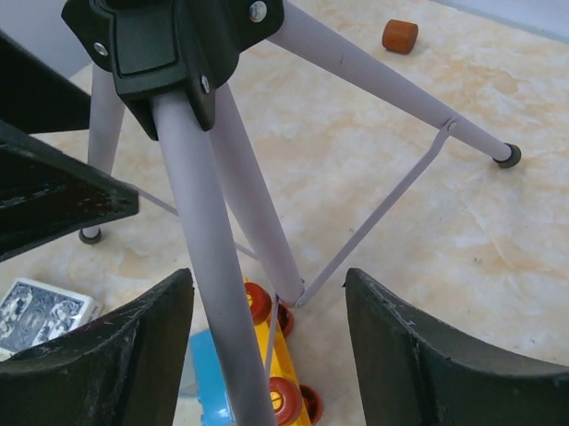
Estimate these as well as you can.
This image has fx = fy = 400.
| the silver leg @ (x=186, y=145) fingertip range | 7 cm |
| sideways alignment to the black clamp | 2 cm to the left |
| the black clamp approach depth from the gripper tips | 1 cm |
